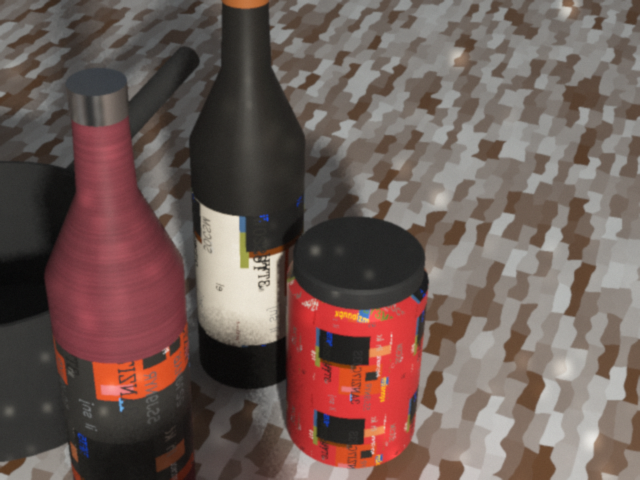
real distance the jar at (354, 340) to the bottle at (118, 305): 16.0 cm.
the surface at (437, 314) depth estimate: 90.8 cm.
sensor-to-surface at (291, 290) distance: 71.5 cm.
